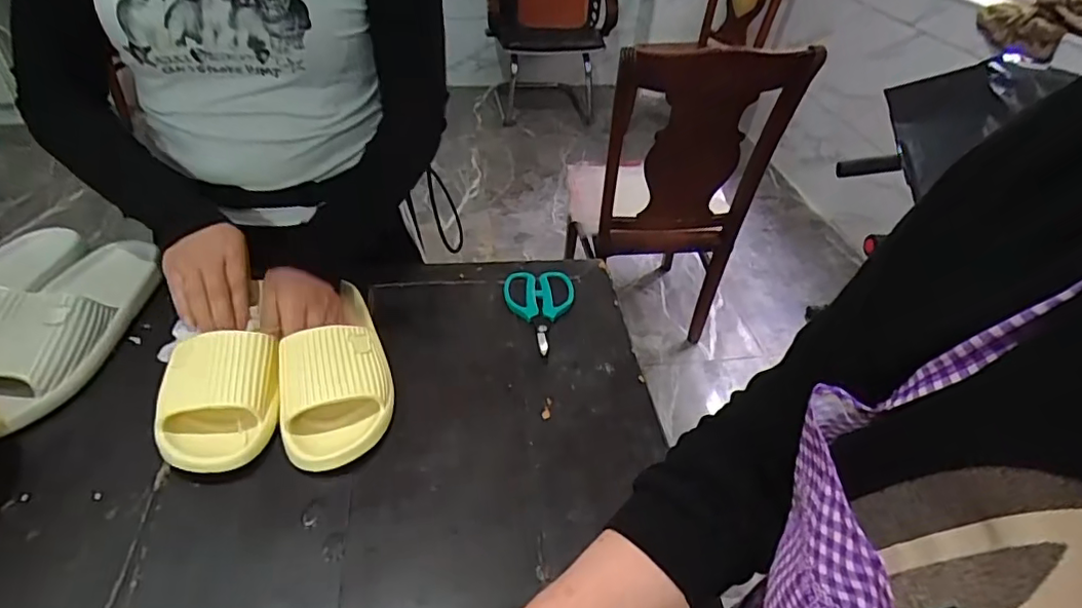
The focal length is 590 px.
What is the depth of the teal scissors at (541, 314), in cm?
68.2
